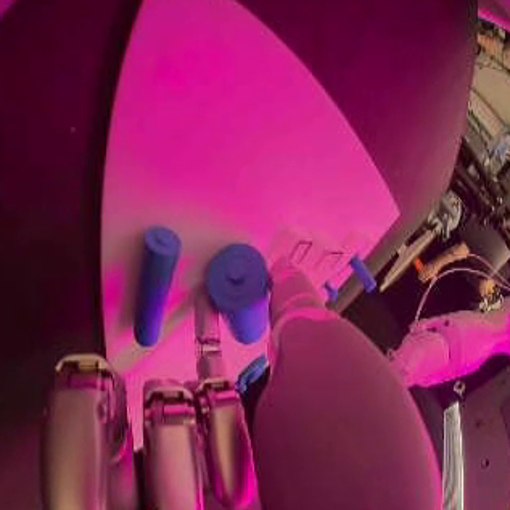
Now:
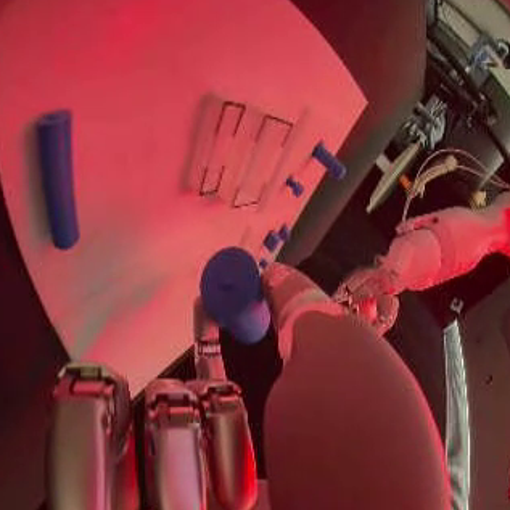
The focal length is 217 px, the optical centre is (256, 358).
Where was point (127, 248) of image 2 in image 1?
[188, 337]
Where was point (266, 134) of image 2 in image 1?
[321, 262]
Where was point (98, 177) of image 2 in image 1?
[183, 284]
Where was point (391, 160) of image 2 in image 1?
[408, 245]
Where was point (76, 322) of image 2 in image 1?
[128, 388]
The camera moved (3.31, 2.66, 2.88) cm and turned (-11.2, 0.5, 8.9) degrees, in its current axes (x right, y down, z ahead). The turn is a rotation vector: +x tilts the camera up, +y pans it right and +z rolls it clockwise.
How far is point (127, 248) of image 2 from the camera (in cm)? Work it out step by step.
Match in image 1: (188, 337)
Lens distortion: too large to triangulate
Estimated depth ≈ 13.2 cm
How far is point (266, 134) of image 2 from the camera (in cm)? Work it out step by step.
Match in image 1: (321, 262)
Lens distortion: too large to triangulate
Estimated depth ≈ 12.7 cm
